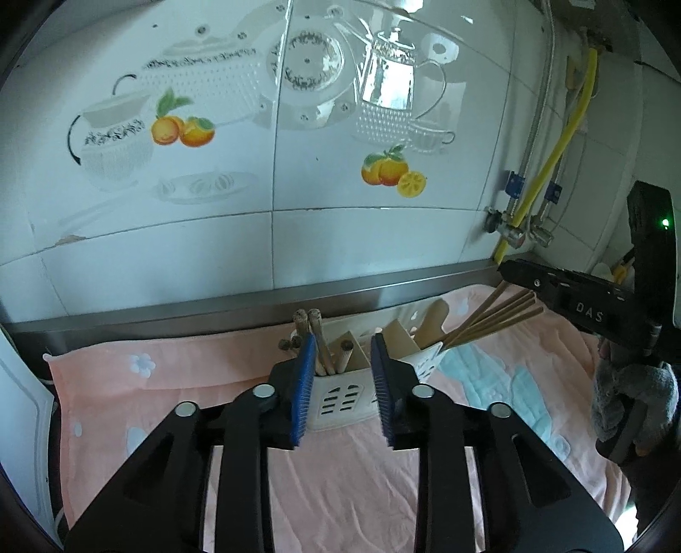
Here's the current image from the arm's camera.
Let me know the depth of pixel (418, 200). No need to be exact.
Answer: 340 millimeters.
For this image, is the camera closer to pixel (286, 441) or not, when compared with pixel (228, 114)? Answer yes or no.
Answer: Yes.
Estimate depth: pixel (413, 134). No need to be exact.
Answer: 276 millimeters.
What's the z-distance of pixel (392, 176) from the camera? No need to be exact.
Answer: 302 millimeters.
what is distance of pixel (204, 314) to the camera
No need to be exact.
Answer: 288 millimeters.
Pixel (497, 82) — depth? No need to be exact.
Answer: 258 millimeters.
